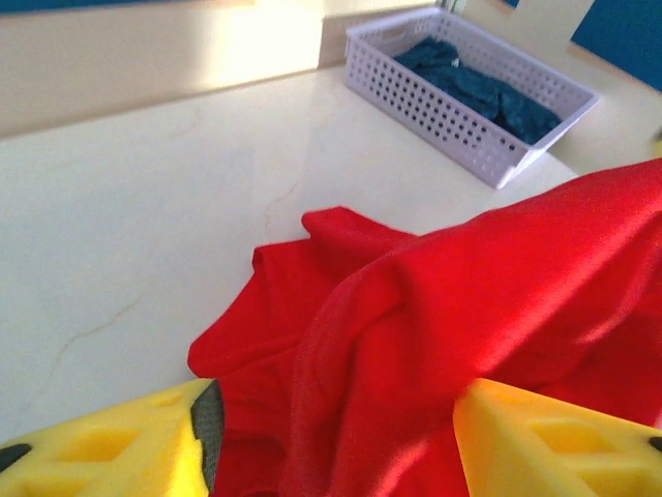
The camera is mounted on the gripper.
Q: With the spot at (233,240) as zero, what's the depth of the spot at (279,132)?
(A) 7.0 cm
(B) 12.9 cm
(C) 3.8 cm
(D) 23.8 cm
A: (B) 12.9 cm
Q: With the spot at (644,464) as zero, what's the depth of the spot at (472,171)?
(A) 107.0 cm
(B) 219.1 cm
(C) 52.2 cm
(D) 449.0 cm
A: (C) 52.2 cm
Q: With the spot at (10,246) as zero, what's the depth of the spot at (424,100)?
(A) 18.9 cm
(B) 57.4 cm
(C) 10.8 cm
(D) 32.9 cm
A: (A) 18.9 cm
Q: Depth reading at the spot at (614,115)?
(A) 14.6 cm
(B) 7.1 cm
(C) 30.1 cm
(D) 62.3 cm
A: (D) 62.3 cm
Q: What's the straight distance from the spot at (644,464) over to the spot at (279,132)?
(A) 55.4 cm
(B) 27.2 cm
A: (A) 55.4 cm
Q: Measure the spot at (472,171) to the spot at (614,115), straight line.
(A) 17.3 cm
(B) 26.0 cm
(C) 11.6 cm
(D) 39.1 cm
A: (B) 26.0 cm
